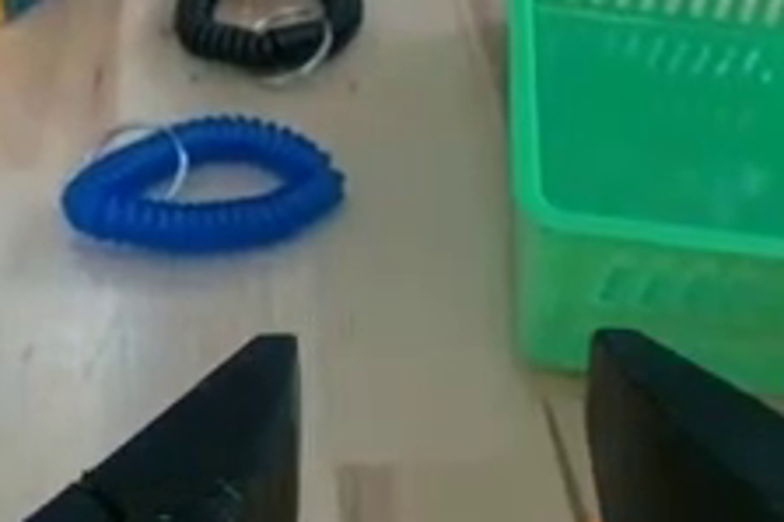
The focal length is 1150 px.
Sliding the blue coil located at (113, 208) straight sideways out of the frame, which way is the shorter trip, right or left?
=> left
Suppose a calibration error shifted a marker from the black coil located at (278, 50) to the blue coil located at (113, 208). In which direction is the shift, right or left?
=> left
